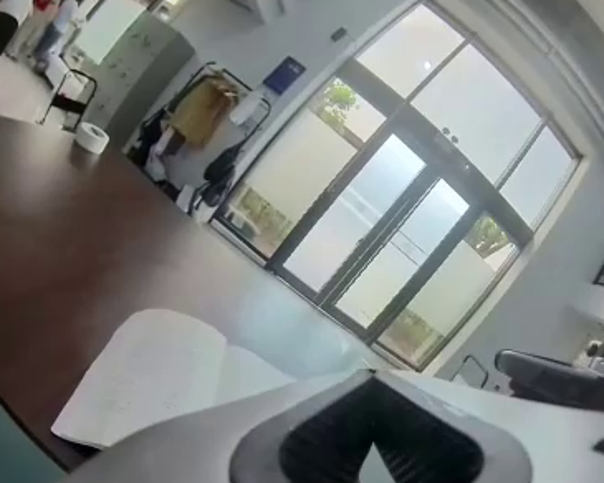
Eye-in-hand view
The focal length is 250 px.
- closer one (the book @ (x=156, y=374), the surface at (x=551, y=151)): the book @ (x=156, y=374)
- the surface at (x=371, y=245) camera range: 2.96 meters
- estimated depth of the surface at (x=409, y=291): 2.94 meters
